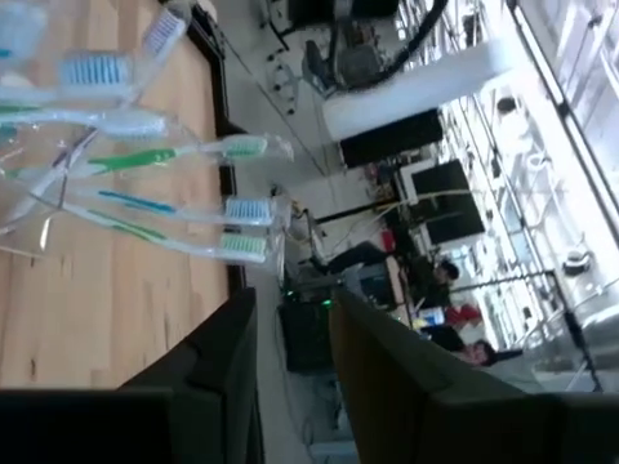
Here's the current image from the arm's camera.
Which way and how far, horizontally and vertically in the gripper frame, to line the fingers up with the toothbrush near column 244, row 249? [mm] Left 17 millimetres and down 45 millimetres.
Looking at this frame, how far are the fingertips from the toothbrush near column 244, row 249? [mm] About 153 millimetres.
